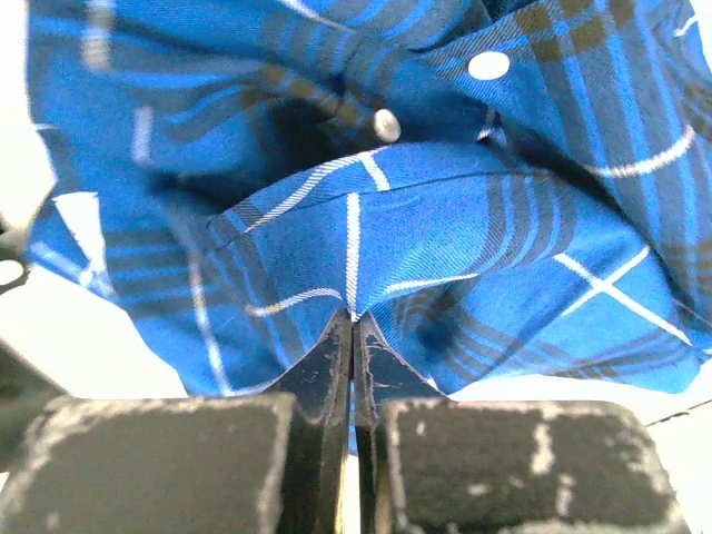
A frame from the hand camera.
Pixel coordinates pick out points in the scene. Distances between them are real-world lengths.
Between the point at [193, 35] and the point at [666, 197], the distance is 0.153 metres.
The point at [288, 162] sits 0.159 metres from the camera.
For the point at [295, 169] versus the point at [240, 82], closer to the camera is the point at [240, 82].
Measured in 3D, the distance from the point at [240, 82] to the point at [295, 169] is 0.036 metres.
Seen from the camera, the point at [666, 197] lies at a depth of 0.138 metres.
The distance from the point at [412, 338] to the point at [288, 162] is 0.108 metres.
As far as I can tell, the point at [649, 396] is 0.304 metres from the camera.
